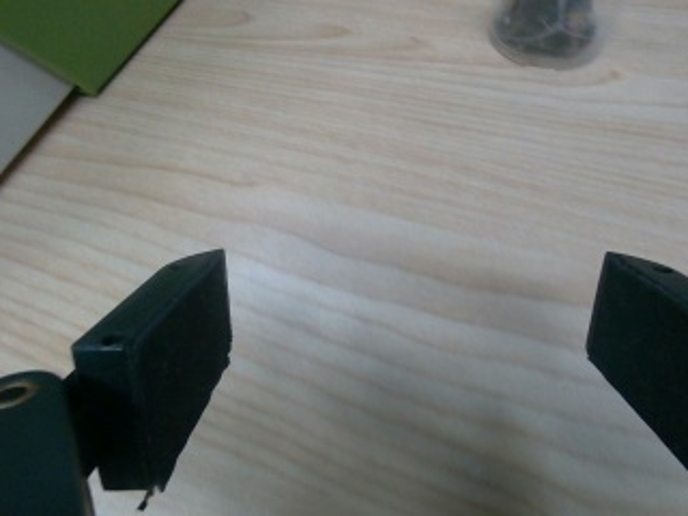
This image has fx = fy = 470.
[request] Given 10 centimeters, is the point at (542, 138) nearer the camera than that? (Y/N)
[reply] N
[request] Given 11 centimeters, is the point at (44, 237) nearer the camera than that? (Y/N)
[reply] N
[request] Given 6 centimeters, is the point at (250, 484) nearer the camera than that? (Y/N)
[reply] N
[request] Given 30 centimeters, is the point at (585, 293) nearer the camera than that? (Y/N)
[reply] Y
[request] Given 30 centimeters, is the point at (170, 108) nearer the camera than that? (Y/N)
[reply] Y
